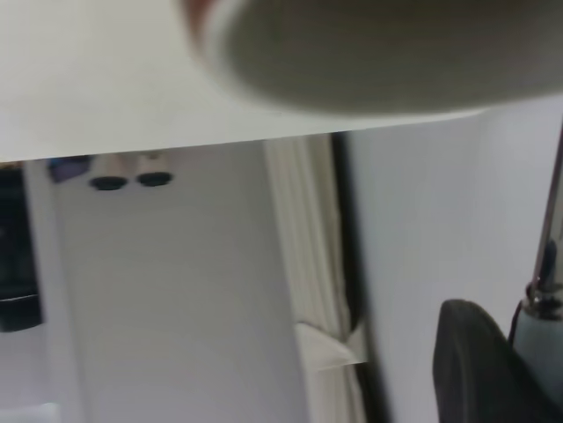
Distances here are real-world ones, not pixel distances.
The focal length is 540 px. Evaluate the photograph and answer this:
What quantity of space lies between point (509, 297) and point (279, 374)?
933mm

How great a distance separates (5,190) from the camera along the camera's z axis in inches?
119.29

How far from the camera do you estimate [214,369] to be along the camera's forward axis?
1.453m

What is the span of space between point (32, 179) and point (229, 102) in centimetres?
121.9

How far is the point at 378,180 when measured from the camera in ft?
3.290

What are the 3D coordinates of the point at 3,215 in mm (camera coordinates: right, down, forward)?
(-1577, -14, 3023)

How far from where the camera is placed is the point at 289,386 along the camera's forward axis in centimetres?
145.5

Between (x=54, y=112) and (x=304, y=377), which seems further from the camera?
(x=304, y=377)

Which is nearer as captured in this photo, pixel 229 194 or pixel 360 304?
pixel 360 304

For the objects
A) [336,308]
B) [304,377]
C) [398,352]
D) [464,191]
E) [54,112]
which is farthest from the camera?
[304,377]

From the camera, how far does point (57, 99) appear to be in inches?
14.72

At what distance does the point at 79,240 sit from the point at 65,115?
3.724 ft

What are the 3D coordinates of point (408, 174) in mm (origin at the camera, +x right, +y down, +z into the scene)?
(193, -70, 861)

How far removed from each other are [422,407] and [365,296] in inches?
11.81

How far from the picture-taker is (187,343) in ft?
4.775

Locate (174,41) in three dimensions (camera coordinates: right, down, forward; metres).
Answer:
(-0.063, -0.098, 0.303)

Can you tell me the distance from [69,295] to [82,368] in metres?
0.196

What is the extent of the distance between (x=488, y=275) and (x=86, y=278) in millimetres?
1123

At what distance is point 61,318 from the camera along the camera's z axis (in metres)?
1.449

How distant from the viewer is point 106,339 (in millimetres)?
1448

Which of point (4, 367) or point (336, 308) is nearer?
point (336, 308)

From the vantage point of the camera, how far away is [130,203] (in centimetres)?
148.3

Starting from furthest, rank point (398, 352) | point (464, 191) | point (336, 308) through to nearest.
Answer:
point (336, 308)
point (398, 352)
point (464, 191)
